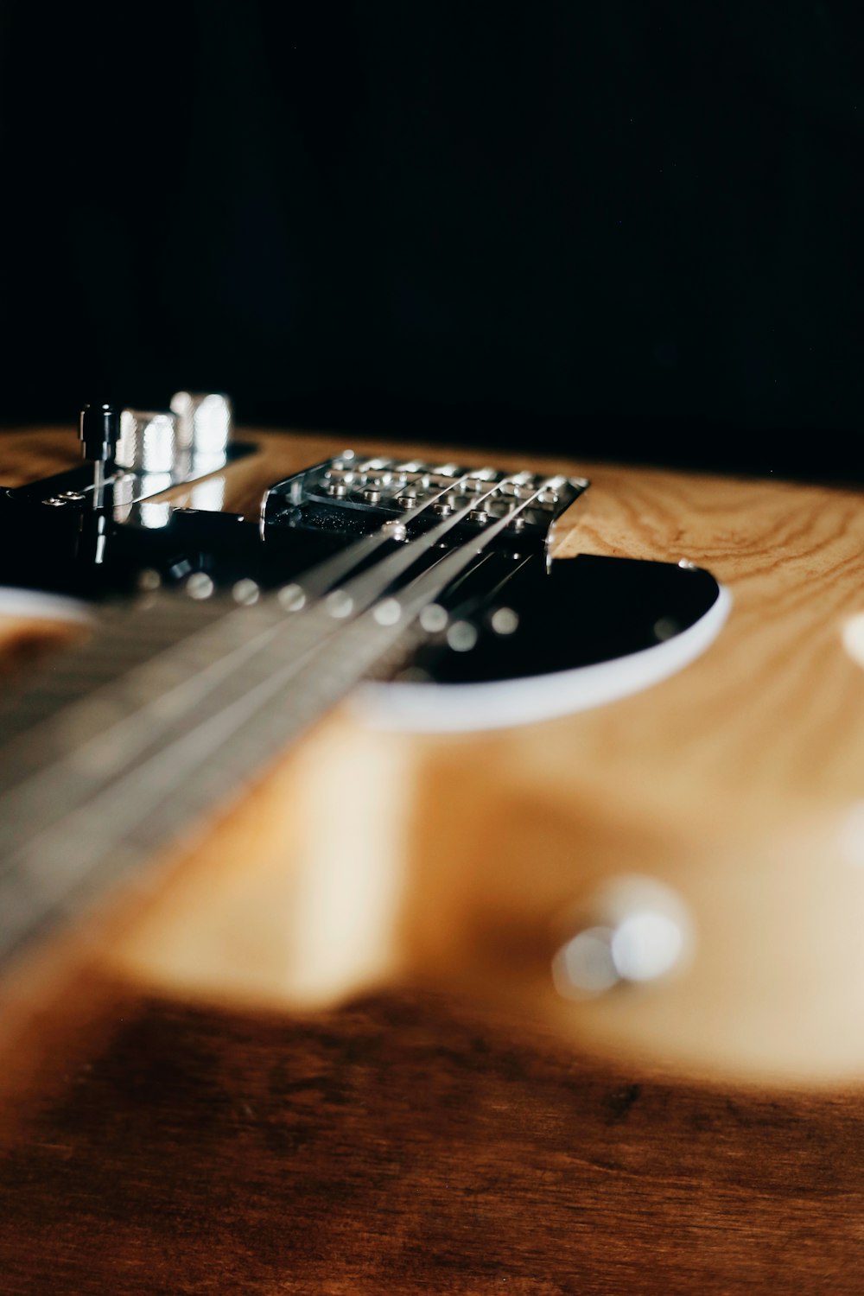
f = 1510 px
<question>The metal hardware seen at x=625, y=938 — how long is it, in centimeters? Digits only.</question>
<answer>2.0</answer>
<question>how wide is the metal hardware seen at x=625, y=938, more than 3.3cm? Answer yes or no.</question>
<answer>No</answer>
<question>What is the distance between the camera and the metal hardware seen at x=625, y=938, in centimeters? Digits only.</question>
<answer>19.3</answer>
